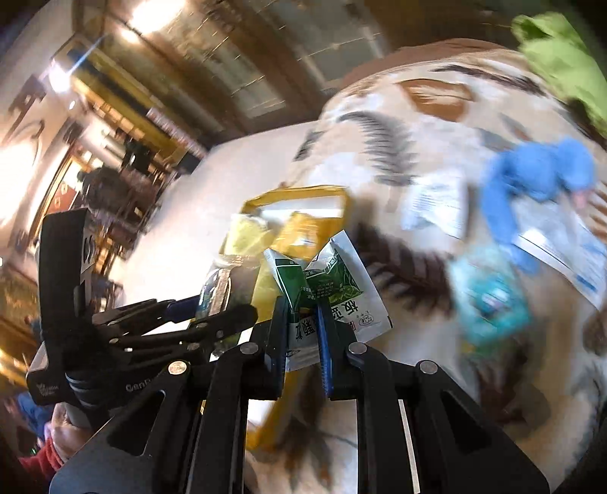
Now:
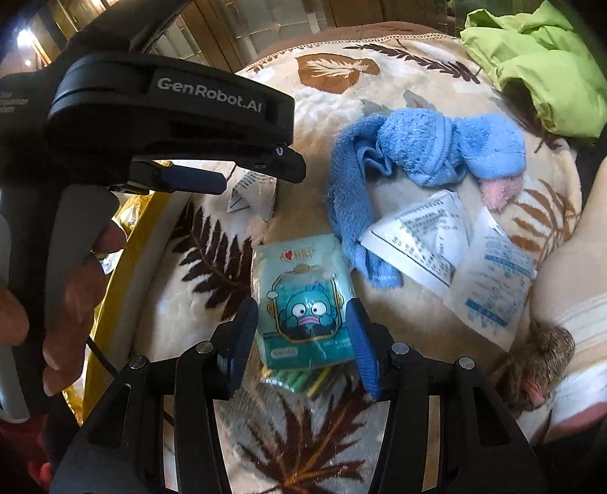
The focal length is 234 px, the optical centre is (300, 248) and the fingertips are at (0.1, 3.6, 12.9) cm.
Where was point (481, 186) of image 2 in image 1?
[571, 196]
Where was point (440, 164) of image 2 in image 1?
[550, 185]
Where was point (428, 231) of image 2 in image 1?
[550, 232]
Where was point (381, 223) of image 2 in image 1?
[524, 230]
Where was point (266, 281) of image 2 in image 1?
[465, 284]
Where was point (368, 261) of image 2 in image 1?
[522, 256]
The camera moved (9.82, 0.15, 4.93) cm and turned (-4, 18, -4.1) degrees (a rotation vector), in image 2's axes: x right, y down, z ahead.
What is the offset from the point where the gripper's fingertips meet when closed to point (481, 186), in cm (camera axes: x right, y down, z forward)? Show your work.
Match in image 1: (571, 196)
Lens distortion: too large to triangulate
Estimated depth ≈ 12.8 cm
Right of the camera ≈ 13.1 cm
Down from the camera ≈ -4.5 cm
Offset = (right, down, depth) − fingertips = (13.1, -4.5, 12.8) − (0.1, 3.6, 12.9) = (13.0, -8.1, -0.1) cm
Between the fingers? no
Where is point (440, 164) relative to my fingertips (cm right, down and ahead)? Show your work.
Match in image 1: (550, 185)
Lens distortion: too large to triangulate
Estimated depth ≈ 12.4 cm
Right of the camera ≈ 8.9 cm
Down from the camera ≈ -5.4 cm
Offset = (right, down, depth) − fingertips = (8.9, -5.4, 12.4) − (0.1, 3.6, 12.9) = (8.8, -9.0, -0.5) cm
Between the fingers? no
